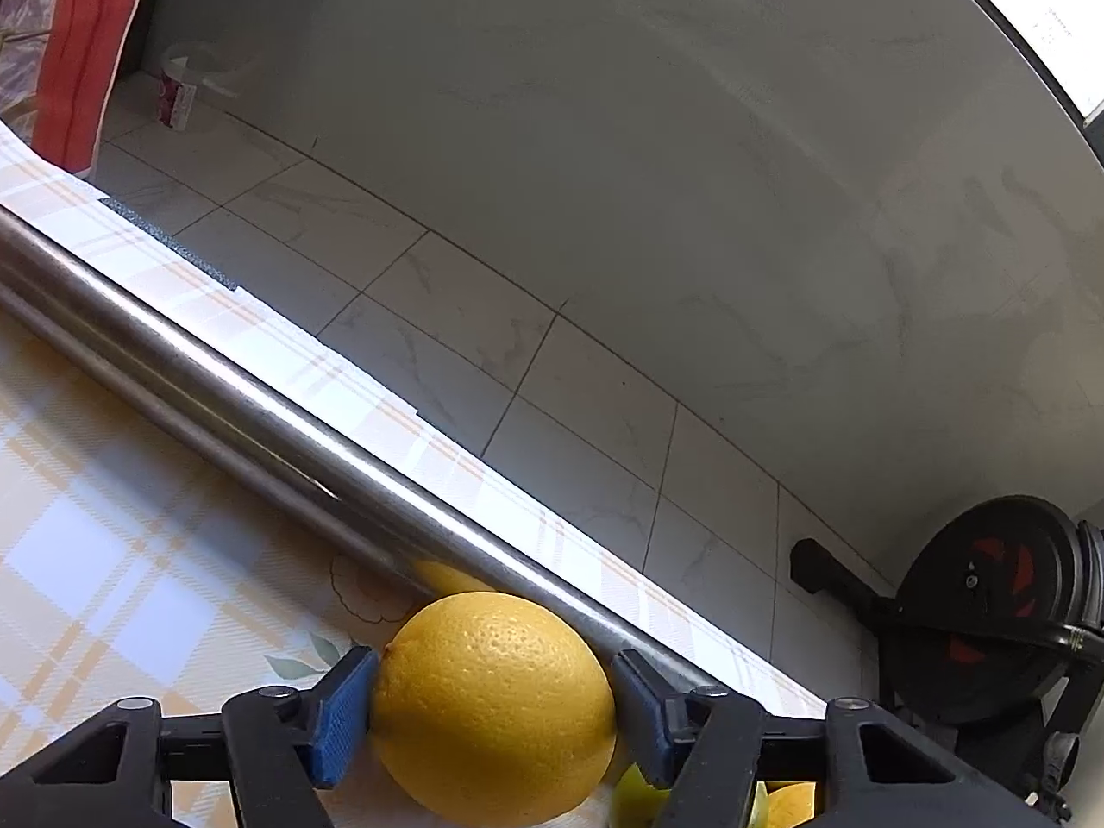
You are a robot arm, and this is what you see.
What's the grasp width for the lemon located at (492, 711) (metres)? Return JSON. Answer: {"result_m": 0.052}
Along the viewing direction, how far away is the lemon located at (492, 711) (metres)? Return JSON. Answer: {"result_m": 0.122}
